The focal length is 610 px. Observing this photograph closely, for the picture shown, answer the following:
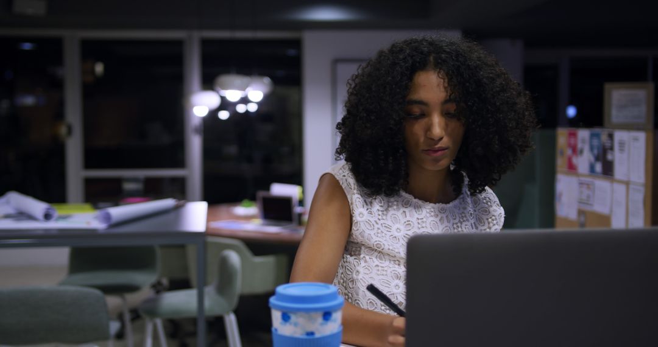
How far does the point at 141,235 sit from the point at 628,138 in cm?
228

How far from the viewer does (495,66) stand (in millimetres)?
1179

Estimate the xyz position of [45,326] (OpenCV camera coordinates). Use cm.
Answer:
(-91, 49, 195)

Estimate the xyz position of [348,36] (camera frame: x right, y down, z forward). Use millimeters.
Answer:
(190, -1355, 6000)

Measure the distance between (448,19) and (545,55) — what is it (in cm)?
216

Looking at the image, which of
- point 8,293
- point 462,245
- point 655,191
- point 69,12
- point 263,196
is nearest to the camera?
point 462,245

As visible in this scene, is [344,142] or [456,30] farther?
[456,30]

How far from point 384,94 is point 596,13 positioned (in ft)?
16.6

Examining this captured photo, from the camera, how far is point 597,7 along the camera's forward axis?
5367mm

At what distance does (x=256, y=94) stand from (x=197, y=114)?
1.42ft

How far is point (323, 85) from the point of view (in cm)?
603

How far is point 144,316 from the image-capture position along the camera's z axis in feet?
8.27

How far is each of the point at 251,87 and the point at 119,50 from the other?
2.69 meters

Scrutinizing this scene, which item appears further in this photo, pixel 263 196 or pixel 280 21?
pixel 280 21

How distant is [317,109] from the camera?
6047 millimetres

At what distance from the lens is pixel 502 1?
464 centimetres

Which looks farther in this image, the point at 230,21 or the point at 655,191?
the point at 230,21

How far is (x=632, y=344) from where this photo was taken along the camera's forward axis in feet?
2.26

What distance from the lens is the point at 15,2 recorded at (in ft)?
16.7

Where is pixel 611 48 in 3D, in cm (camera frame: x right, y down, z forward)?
(333, -148, 714)

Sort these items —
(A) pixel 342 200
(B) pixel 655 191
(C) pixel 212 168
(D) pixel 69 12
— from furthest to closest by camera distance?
1. (C) pixel 212 168
2. (D) pixel 69 12
3. (B) pixel 655 191
4. (A) pixel 342 200

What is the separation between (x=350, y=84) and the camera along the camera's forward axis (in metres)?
1.23

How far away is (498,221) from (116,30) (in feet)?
18.5
